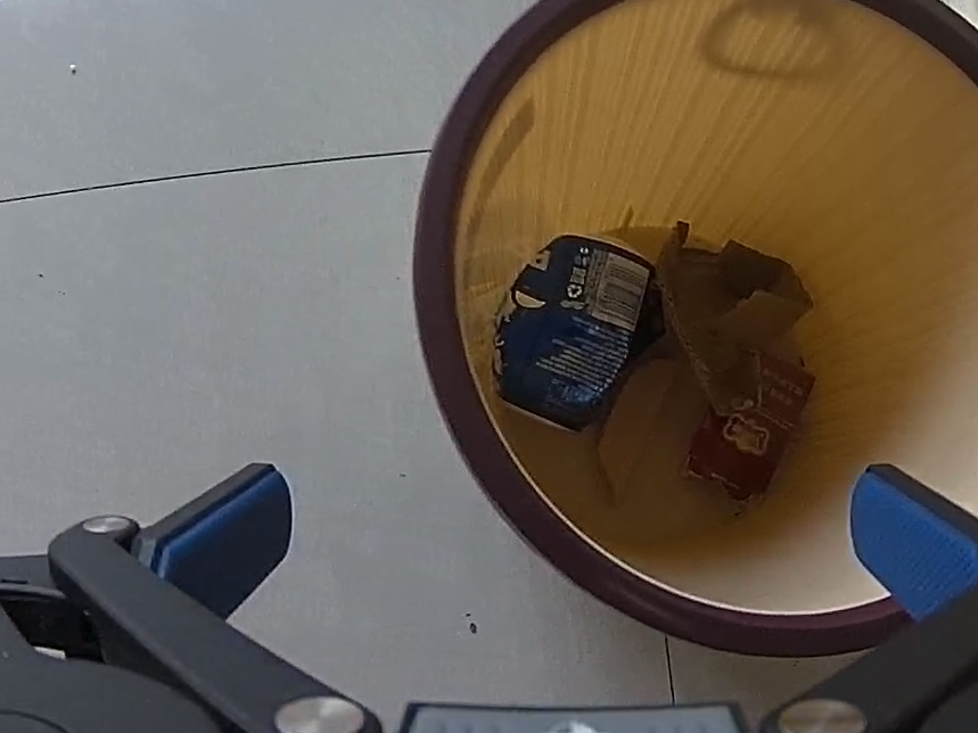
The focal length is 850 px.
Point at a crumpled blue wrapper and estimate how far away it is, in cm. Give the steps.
Location: (574, 334)
Opposite edges: (536, 417), (614, 245)
Size in pixels = sqrt((614 - 536)^2 + (417 - 245)^2) = 189 px
Actual size: about 10.3 cm
Distance from the camera = focal length * actual size / size in pixels = 850 * 10.3 / 189 = 46.3 cm
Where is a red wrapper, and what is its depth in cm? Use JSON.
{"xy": [750, 436], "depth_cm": 47.7}
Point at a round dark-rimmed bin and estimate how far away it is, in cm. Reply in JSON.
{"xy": [762, 288], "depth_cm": 48.2}
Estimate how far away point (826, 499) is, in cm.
40.9
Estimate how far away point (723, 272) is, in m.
0.483
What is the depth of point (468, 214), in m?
0.276
